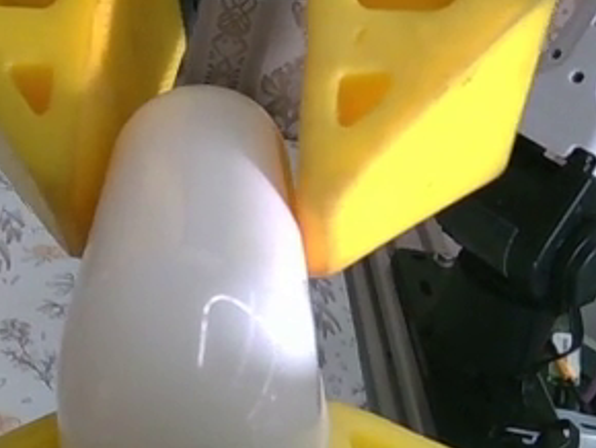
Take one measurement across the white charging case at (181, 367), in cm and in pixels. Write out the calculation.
Physical size ≈ 2.0 cm
Opposite edges: (60, 367), (317, 367)
Size in the image = 317 - 60 = 257 px
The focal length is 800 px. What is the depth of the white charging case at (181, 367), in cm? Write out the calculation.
Depth = focal length × physical size / size in the image = 800 × 2.0 / 257 = 6.2 cm
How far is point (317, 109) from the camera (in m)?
0.078
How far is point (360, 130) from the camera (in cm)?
7.7
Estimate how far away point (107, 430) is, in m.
0.057
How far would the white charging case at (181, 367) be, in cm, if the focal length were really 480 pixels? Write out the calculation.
Depth = focal length × physical size / size in the image = 480 × 2.0 / 257 = 3.7 cm
